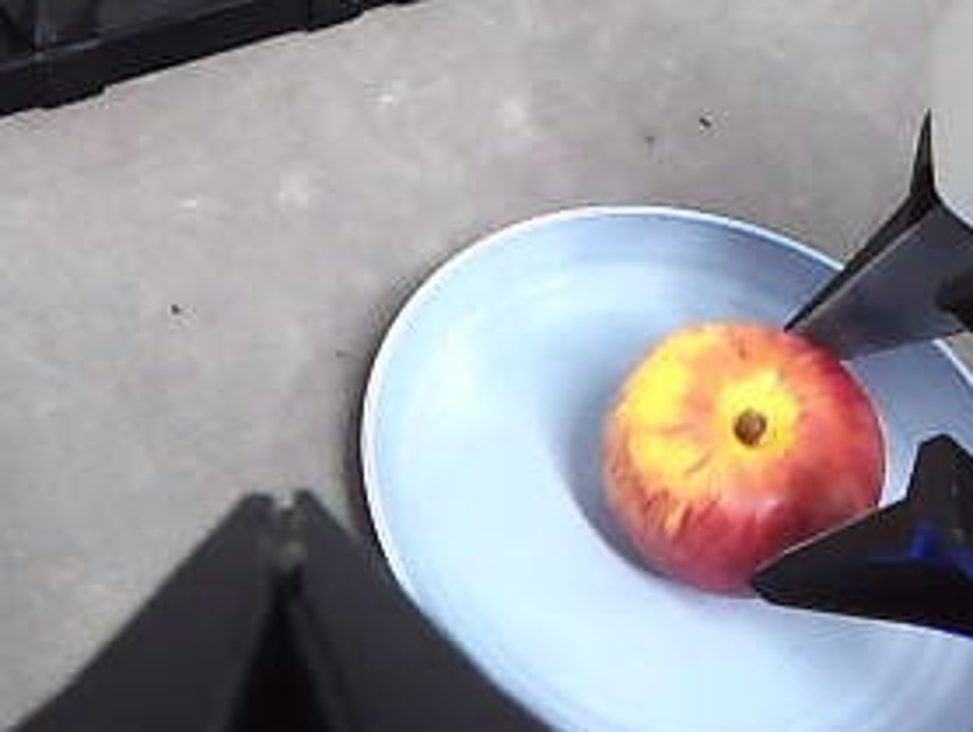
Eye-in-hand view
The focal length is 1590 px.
The width of the apple near <736, 432> is 3 inches.
In this image, the depth of the apple near <736, 432> is roughly 17 inches.
